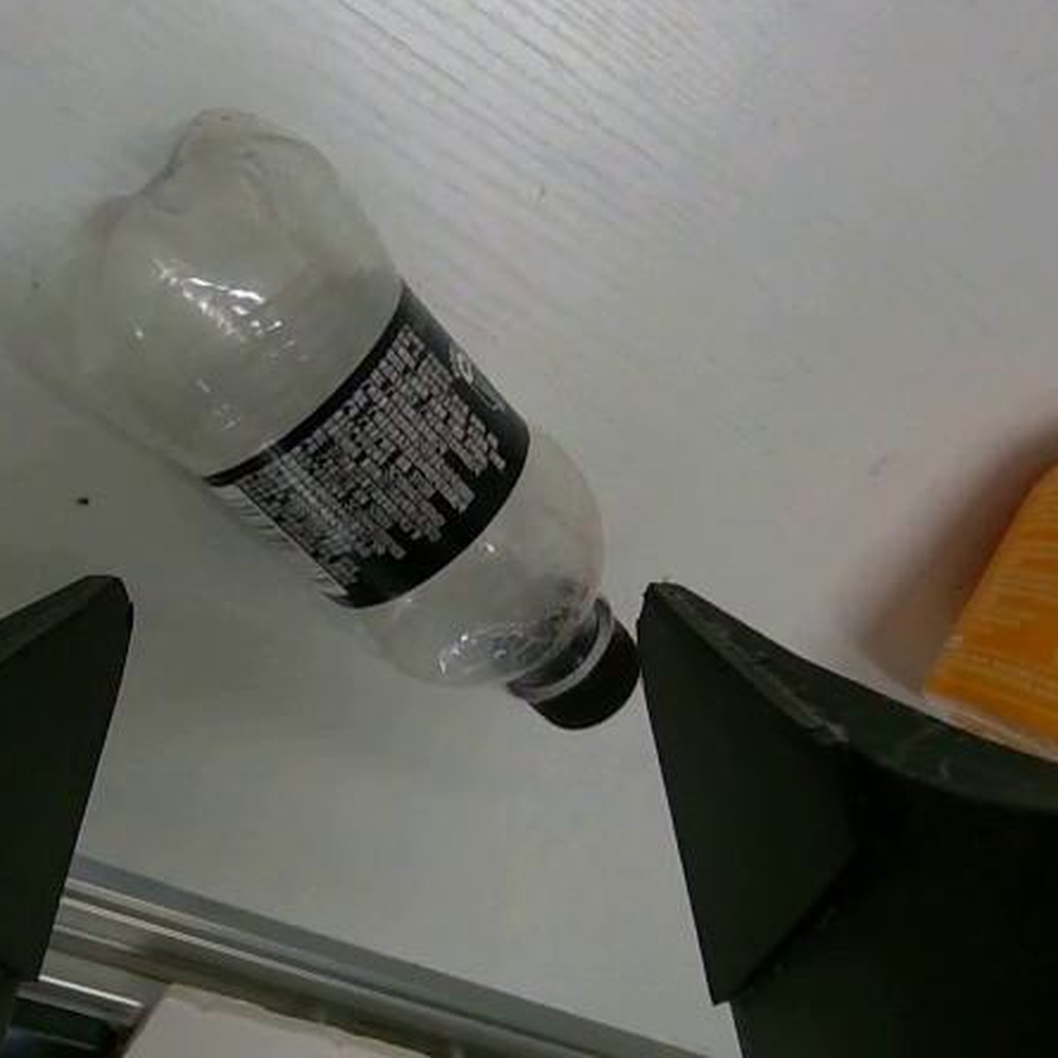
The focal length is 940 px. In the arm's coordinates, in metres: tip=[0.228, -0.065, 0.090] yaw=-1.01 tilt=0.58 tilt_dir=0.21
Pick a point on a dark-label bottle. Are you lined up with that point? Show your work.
Dark-label bottle: at (348, 476)
Spot straight below the gripper: (354, 540)
Error right in the picture ≈ -0.001 m
Error up in the picture ≈ 0.014 m
Picture right, in the arm's axes = (cos(yaw), sin(yaw)) = (cos(-1.01), sin(-1.01)) = (0.532, -0.847)
Picture up, in the arm's axes = (-sin(yaw), cos(yaw)) = (0.847, 0.532)
Move = error right · picture right + error up · picture up = -0.001 · (0.532, -0.847) + 0.014 · (0.847, 0.532) = (0.011, 0.008) m
Target = tip + move = (0.228, -0.065) + (0.011, 0.008) = (0.239, -0.057) m
Distance to move = √(0.011² + 0.008²) = 0.014 m
Lined up (within 0.02 m)? 0.014 < 0.02, so yes
